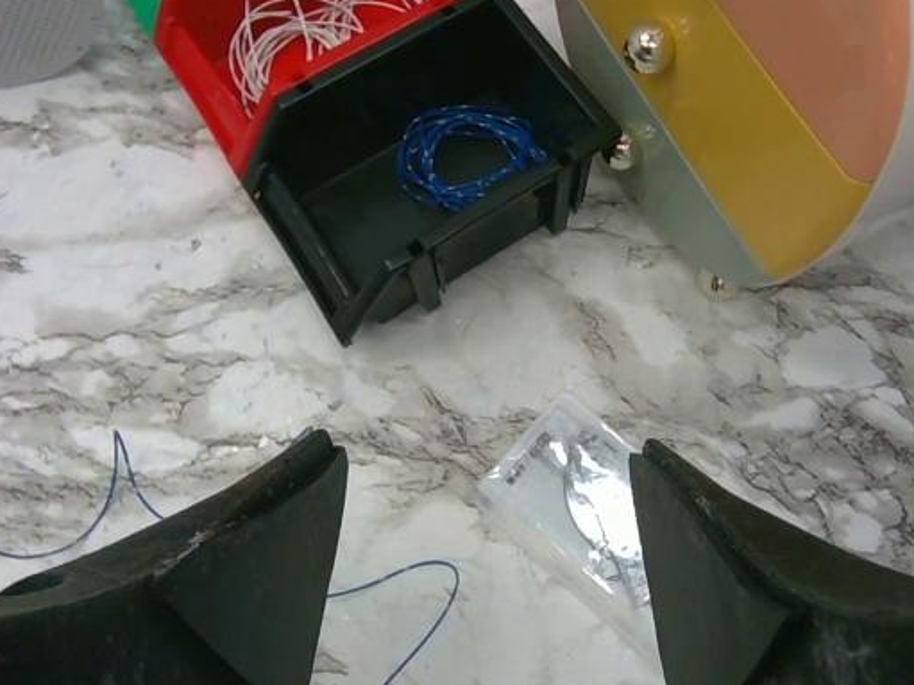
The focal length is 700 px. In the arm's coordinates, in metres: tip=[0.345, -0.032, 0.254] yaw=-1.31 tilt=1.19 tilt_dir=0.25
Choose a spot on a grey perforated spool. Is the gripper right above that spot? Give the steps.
Grey perforated spool: pixel (18, 0)
Where the gripper would land: (500, 544)
Offset right in the picture ≈ -0.277 m
Offset up in the picture ≈ 0.304 m
Picture right, in the arm's axes = (cos(yaw), sin(yaw)) = (cos(-1.31), sin(-1.31)) = (0.258, -0.966)
Picture up, in the arm's axes = (-sin(yaw), cos(yaw)) = (0.966, 0.258)
Move = offset right × picture right + offset up × picture up = -0.277 × (0.258, -0.966) + 0.304 × (0.966, 0.258) = (0.222, 0.346) m
New position = tip + move = (0.345, -0.032) + (0.222, 0.346) = (0.567, 0.314) m
Distance to move = √(0.222² + 0.346²) = 0.411 m
Lined up (within 0.02 m)? 0.411 ≥ 0.02, so no
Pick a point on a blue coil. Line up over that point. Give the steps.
Blue coil: pixel (464, 122)
Where the gripper would land: (500, 544)
Offset right in the picture ≈ -0.020 m
Offset up in the picture ≈ 0.253 m
Picture right, in the arm's axes = (cos(yaw), sin(yaw)) = (cos(-1.31), sin(-1.31)) = (0.258, -0.966)
Picture up, in the arm's axes = (-sin(yaw), cos(yaw)) = (0.966, 0.258)
Move = offset right × picture right + offset up × picture up = -0.020 × (0.258, -0.966) + 0.253 × (0.966, 0.258) = (0.239, 0.085) m
New position = tip + move = (0.345, -0.032) + (0.239, 0.085) = (0.584, 0.053) m
Distance to move = √(0.239² + 0.085²) = 0.254 m
Lined up before the move (within 0.02 m)? 0.254 ≥ 0.02, so no
